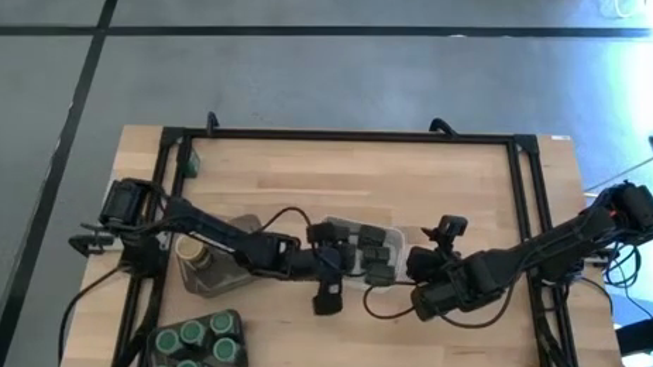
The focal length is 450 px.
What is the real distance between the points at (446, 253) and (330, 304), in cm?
25.2
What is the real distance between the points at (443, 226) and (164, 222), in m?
0.49
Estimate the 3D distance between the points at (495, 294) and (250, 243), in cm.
42.1
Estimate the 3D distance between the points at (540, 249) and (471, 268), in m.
0.11
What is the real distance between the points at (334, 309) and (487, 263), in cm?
32.8
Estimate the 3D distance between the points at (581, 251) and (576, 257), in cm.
2.4
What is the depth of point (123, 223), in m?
0.69
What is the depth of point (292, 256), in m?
0.83
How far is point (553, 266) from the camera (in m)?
0.91
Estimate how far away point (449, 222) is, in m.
0.84
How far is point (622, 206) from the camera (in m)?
0.69
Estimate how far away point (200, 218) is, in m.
0.73
